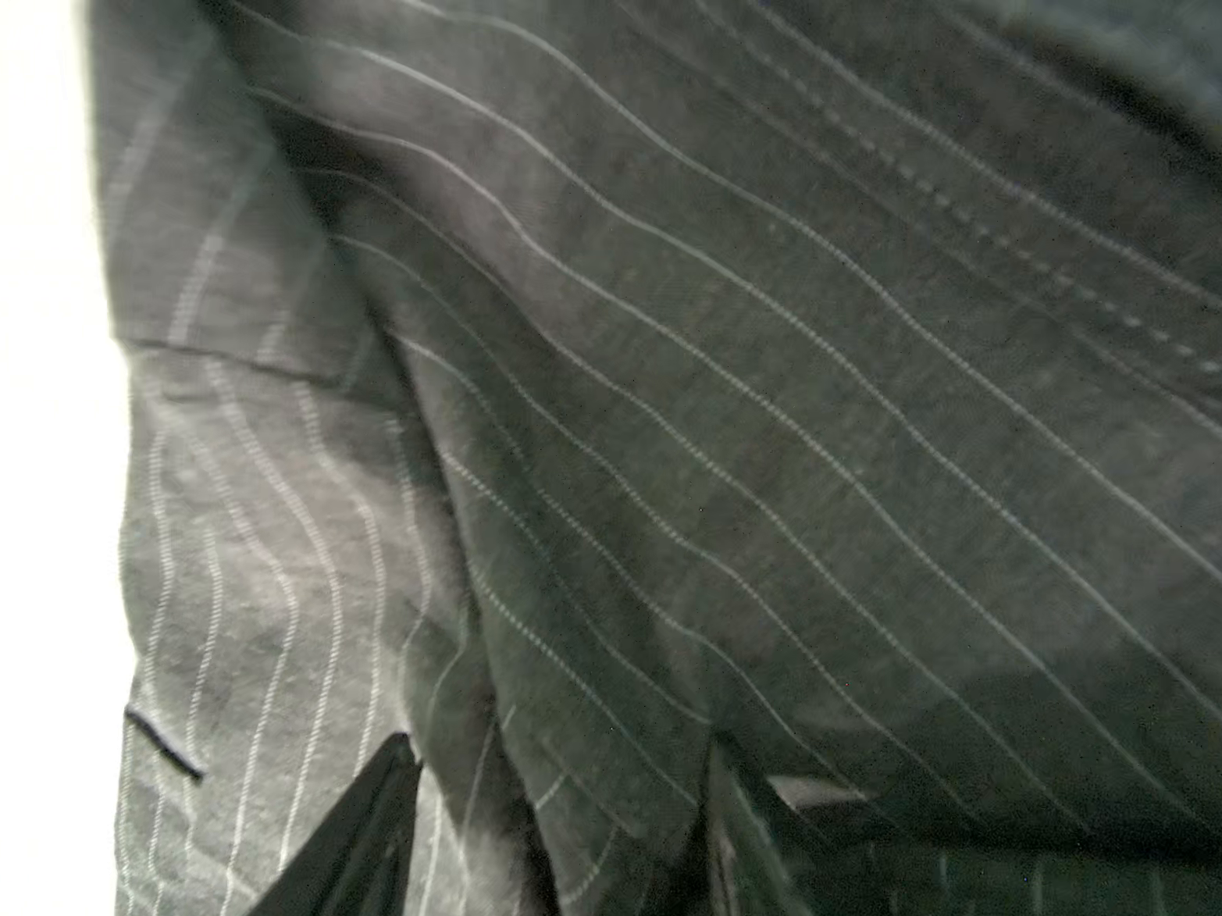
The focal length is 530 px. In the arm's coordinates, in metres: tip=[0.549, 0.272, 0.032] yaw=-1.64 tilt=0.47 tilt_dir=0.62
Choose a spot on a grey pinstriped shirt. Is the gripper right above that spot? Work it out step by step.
Grey pinstriped shirt: at (676, 407)
Where the gripper would land: (550, 755)
Gap right in the image ≈ 0.020 m
Gap up in the image ≈ 0.059 m
Image right, in the arm's axes = (cos(yaw), sin(yaw)) = (cos(-1.64), sin(-1.64)) = (-0.069, -0.998)
Image up, in the arm's axes = (-sin(yaw), cos(yaw)) = (0.998, -0.069)
Move = gap right × image right + gap up × image up = 0.020 × (-0.069, -0.998) + 0.059 × (0.998, -0.069) = (0.058, -0.024) m
New position = tip + move = (0.549, 0.272) + (0.058, -0.024) = (0.607, 0.248) m
Distance to move = √(0.058² + (-0.024)²) = 0.063 m
Lined up (within 0.02 m)? 0.063 ≥ 0.02, so no
